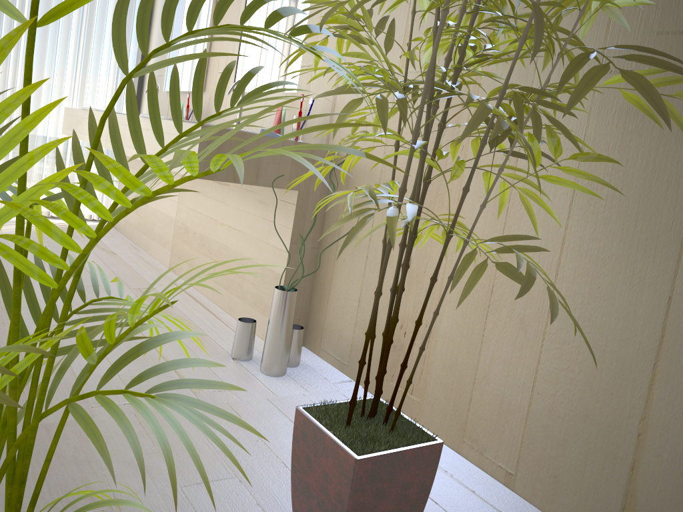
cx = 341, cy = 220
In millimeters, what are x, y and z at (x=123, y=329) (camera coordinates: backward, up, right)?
(-2147, -397, -792)

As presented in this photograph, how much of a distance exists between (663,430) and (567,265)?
0.39 metres

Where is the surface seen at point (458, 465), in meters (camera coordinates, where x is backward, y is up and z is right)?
(-1.55, -0.64, 0.31)

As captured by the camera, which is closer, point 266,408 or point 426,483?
point 426,483

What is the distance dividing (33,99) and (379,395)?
3.59 meters

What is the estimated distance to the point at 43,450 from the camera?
130cm

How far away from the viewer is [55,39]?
381 centimetres

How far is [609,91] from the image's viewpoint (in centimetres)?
134

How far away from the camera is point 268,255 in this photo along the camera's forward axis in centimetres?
230

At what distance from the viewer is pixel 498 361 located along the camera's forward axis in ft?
5.03

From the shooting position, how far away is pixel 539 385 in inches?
56.3

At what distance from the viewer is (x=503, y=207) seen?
125 cm

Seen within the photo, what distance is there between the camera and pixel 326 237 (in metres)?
2.22

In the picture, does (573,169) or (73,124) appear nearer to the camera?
(573,169)

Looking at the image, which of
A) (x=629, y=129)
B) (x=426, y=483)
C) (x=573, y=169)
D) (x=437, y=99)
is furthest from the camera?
(x=629, y=129)

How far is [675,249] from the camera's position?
1.20 metres

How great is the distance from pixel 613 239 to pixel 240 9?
2319 mm

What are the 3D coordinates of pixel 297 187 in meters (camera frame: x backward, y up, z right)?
(-2.14, 0.12, -0.16)

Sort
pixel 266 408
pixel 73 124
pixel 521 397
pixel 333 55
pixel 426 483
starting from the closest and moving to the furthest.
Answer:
pixel 426 483, pixel 521 397, pixel 266 408, pixel 333 55, pixel 73 124

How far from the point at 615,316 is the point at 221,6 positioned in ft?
3.42

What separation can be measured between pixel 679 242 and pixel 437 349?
736 mm

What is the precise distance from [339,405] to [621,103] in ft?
2.94
